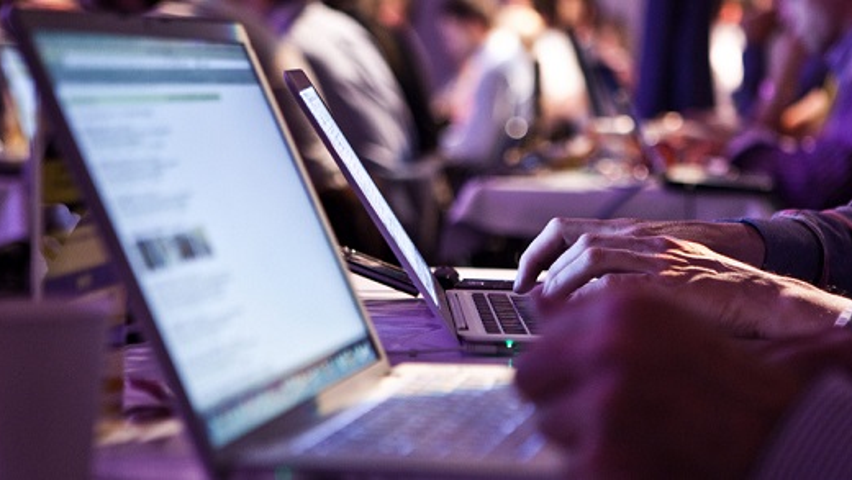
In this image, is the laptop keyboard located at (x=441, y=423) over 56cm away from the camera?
yes

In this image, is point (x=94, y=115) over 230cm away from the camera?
no

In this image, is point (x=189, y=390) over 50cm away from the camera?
yes

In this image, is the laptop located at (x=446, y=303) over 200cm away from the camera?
no

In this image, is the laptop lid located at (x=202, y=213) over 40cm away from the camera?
yes

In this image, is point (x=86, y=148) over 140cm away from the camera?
no

